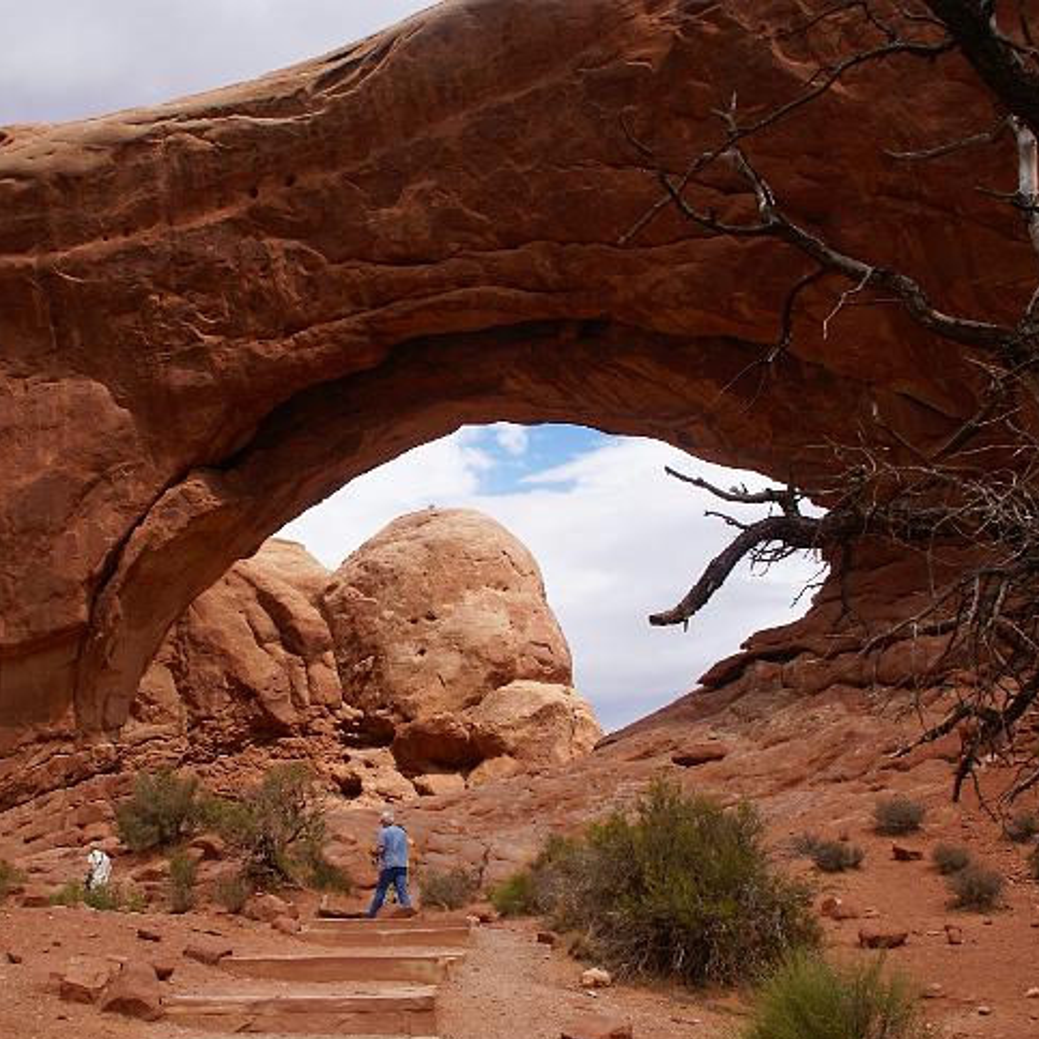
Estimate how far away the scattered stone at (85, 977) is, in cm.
750.4
